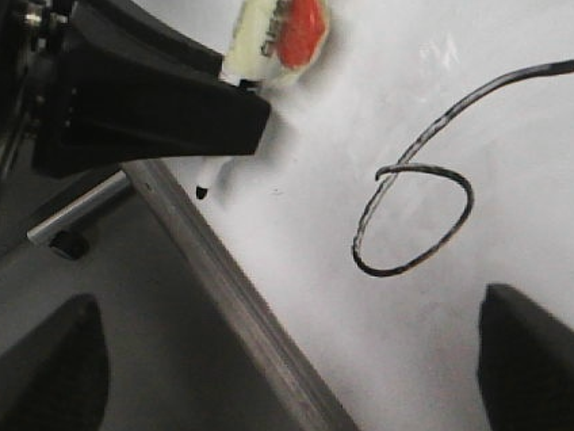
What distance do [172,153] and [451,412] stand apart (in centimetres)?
12.4

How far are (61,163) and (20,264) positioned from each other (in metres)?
1.351

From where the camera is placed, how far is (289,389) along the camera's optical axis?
25.2 centimetres

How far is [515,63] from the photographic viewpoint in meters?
0.194

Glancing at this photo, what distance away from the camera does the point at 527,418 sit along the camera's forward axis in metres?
0.098

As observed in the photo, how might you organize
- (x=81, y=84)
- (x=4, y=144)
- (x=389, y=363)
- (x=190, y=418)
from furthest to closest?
1. (x=190, y=418)
2. (x=389, y=363)
3. (x=81, y=84)
4. (x=4, y=144)

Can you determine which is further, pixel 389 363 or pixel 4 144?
pixel 389 363

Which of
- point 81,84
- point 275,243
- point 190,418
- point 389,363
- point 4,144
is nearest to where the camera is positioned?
point 4,144

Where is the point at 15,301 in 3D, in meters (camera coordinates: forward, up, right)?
(1.439, -0.180, -0.574)

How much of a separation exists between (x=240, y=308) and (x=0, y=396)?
191 mm

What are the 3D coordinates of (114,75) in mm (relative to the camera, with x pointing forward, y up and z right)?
(199, 42, -52)

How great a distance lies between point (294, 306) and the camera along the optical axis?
0.841 feet

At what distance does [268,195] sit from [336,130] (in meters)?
0.042

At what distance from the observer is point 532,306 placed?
0.339 feet

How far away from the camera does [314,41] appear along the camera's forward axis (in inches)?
8.78

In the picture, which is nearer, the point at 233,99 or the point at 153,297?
the point at 233,99

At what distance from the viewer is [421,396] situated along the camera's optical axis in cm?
22.3

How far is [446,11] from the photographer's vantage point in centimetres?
20.8

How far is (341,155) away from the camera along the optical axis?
0.785 ft

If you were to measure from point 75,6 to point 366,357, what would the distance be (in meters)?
0.150

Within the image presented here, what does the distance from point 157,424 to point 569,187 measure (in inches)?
44.80

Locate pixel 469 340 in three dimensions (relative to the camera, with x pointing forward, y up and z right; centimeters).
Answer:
(20.9, -3.8, 5.6)

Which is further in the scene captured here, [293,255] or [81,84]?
[293,255]
